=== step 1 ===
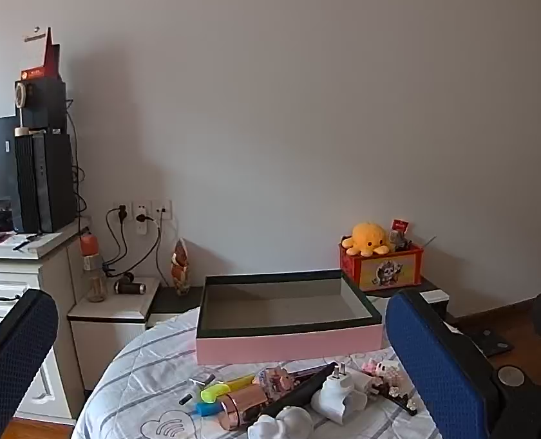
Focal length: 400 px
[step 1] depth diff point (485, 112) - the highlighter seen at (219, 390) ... 4.3ft
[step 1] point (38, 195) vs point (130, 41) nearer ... point (38, 195)
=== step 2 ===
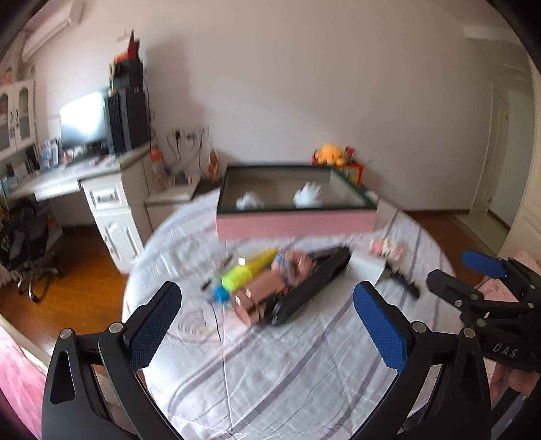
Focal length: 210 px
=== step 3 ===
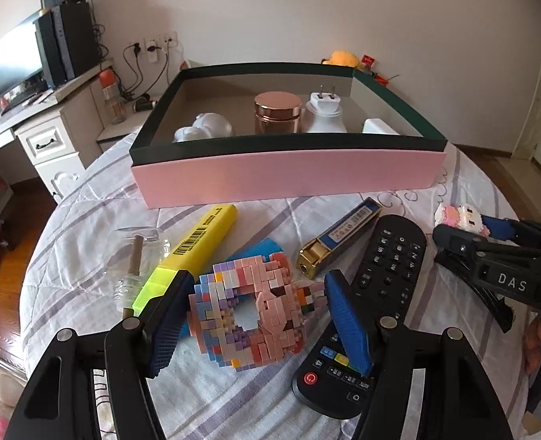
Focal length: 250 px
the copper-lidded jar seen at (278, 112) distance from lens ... 0.7ft
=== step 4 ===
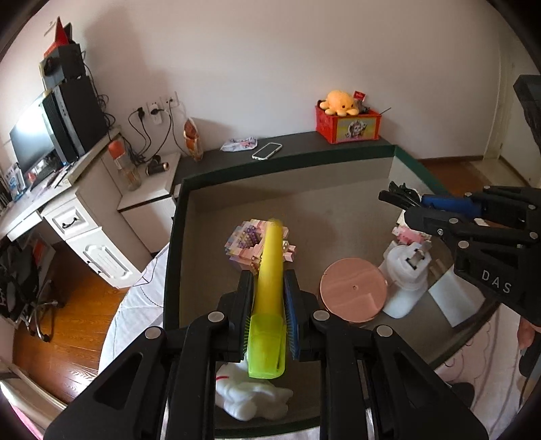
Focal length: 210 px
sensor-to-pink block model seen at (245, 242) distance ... 0.6ft
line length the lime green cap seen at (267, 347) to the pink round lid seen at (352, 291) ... 0.2ft
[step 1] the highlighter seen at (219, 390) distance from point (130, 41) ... 5.0ft
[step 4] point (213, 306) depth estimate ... 0.5ft
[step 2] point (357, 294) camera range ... 0.3ft
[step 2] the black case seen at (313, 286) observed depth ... 0.7ft
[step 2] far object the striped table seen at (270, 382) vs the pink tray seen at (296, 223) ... the pink tray
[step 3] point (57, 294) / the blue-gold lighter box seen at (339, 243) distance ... 0.7ft
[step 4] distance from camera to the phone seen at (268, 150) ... 3.2ft
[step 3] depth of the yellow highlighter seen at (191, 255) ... 0.4ft
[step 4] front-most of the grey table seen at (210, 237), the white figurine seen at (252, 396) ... the white figurine
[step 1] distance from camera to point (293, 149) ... 5.4ft
